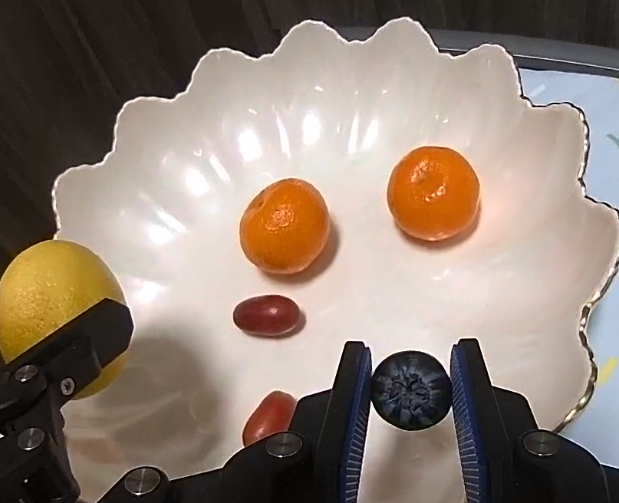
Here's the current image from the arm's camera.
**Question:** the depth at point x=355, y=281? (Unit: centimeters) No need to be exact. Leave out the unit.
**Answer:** 23

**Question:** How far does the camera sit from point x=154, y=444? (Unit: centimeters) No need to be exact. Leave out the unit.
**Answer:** 20

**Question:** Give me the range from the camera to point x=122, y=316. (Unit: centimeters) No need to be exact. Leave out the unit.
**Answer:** 15

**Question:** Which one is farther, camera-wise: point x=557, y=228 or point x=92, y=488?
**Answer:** point x=557, y=228

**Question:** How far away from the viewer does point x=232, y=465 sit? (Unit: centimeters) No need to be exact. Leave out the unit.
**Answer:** 8

